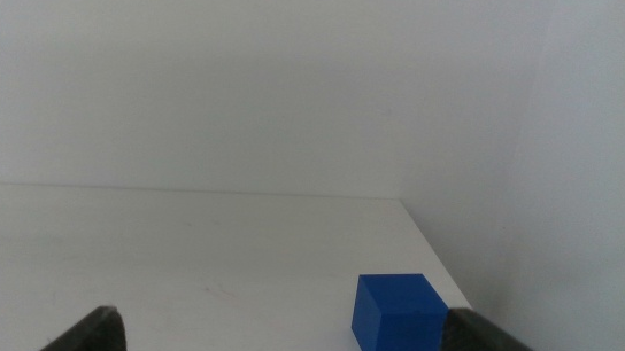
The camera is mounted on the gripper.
Operator: Is the blue cube at a distance of less than 20 inches from the tips of the gripper fingers?
(1) Yes
(2) No
Robot: 1
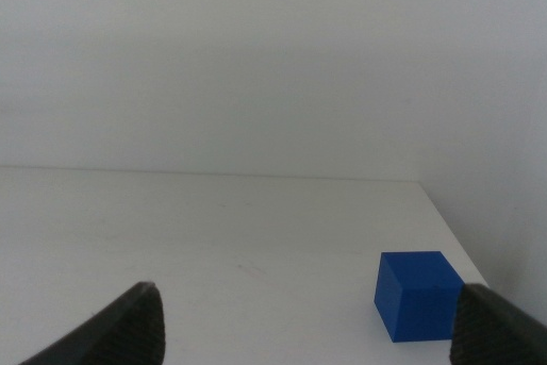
Operator: Is the blue cube at a distance of less than 20 inches from the tips of the gripper fingers?
(1) No
(2) Yes
Robot: 2
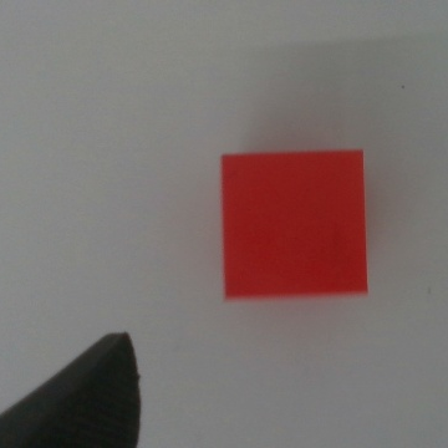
Operator: Is the red cube at a distance of less than 6 inches from the tips of the gripper fingers?
(1) No
(2) Yes
Robot: 2
